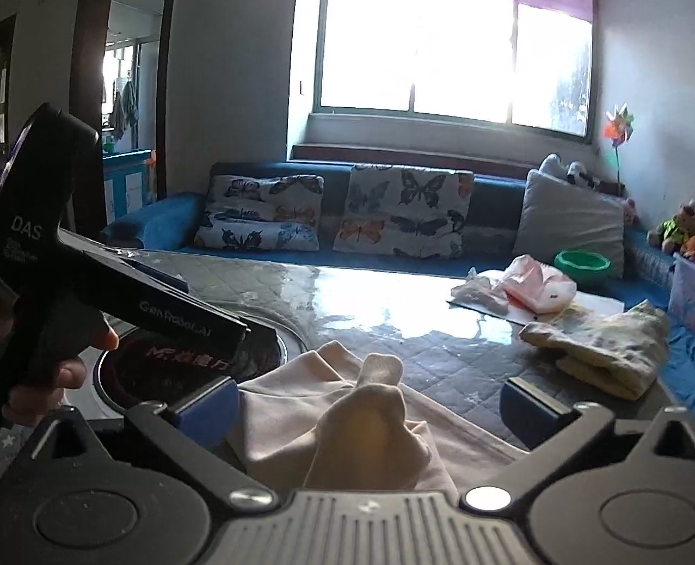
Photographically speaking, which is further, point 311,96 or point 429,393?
point 311,96

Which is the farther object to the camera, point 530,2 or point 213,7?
point 530,2

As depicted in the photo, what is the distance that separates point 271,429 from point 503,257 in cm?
181.6

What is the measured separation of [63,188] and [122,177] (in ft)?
12.096

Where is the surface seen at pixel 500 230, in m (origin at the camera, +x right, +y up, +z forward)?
(0.781, 0.267, 1.947)

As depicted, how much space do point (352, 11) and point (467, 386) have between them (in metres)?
2.882

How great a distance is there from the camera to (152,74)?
365.4 centimetres

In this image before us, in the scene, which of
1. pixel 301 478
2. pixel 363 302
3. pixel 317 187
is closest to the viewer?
pixel 301 478

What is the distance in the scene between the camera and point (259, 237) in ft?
5.984

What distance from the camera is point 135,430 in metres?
0.075

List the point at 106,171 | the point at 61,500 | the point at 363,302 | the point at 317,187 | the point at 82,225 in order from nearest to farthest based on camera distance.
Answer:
the point at 61,500, the point at 363,302, the point at 317,187, the point at 82,225, the point at 106,171

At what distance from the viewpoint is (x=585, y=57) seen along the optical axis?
7.533 feet

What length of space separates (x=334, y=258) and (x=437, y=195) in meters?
0.584

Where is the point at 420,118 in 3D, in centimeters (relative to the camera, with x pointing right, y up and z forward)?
(48.6, 111.9, 256.1)

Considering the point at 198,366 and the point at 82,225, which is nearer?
the point at 198,366

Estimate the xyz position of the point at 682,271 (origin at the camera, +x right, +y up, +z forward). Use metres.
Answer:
(1.310, 0.045, 1.183)

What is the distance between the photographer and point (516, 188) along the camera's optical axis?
75.40 inches

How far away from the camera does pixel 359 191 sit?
76.60 inches

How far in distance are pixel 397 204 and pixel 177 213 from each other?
105.3 cm

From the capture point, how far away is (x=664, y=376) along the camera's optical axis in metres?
0.883

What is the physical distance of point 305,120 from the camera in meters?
2.534

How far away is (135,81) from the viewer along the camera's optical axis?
11.744ft

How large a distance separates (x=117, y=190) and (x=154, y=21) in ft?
6.915
